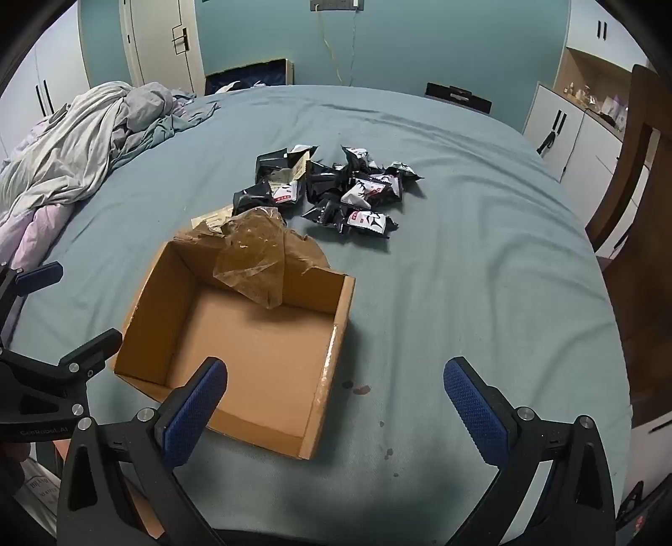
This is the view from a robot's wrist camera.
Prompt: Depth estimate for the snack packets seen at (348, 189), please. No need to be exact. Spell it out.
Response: Thirty-three centimetres

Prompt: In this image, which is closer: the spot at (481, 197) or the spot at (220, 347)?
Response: The spot at (220, 347)

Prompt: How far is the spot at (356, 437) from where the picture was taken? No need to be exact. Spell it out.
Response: Nineteen centimetres

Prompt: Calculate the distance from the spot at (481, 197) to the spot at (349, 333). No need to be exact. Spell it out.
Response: Thirty-two centimetres

